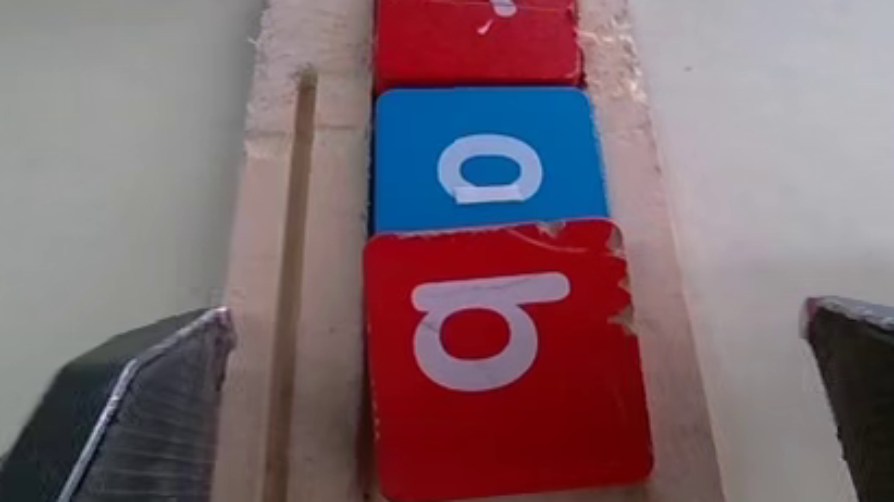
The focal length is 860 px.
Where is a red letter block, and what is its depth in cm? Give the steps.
Location: (505, 372)
Edges: (371, 371), (635, 347)
Size in pixels = sqrt((635 - 371)**2 + (371 - 347)**2) = 265 px
True size ~ 3.1 cm
Depth = focal length * true size / size in pixels = 860 * 3.1 / 265 = 10.1 cm
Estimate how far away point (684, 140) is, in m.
0.13
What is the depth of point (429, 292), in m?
0.10
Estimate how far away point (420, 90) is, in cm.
12.7
